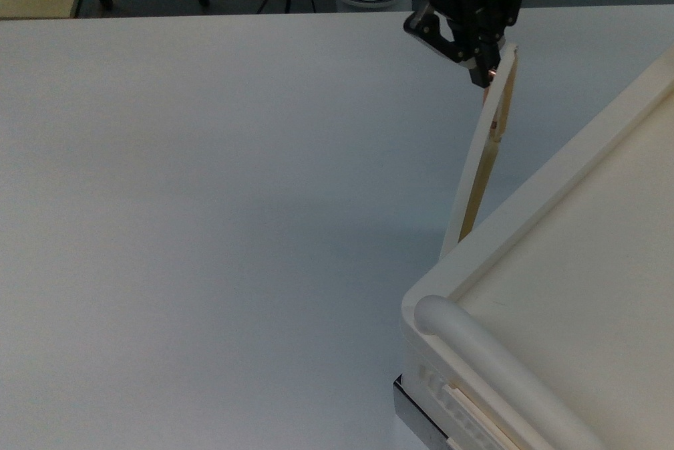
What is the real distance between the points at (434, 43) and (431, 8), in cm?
2.9
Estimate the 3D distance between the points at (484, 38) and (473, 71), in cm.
3.3
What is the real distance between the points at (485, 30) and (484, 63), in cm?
3.1
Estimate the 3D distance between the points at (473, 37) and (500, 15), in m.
0.033
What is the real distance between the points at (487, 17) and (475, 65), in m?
0.045
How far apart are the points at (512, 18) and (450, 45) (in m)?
0.073
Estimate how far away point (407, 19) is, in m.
0.524
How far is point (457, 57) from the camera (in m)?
0.545
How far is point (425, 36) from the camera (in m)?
0.516
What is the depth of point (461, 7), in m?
0.520
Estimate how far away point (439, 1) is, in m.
0.509
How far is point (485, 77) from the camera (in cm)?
57.8
